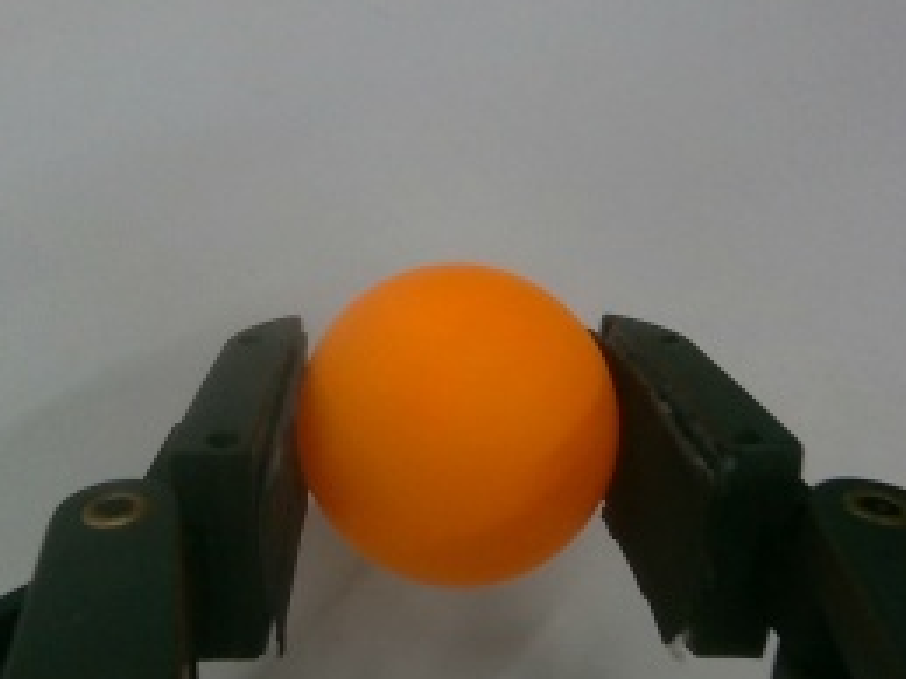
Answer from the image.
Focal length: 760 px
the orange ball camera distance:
69 millimeters
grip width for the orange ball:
33 millimeters
